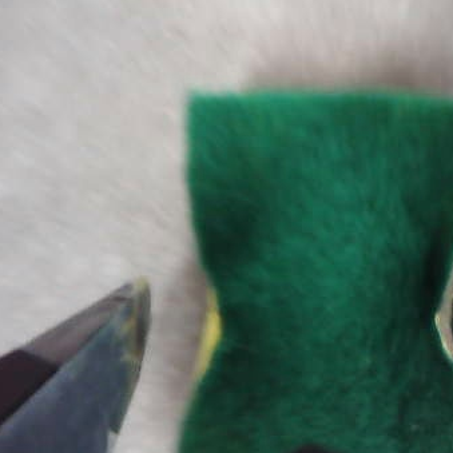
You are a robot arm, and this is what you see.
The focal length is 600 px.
Q1. What two moves in the plane at right angles to the fingers would put the TCP in line with the sponge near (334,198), in meters? No need to be exact.
A1. 0.01 m right, 0.02 m up

Q2. Along the tool's pointing axis, how far past the tip is the sponge, in meters? No need to be exact.
A2. ~0.01 m

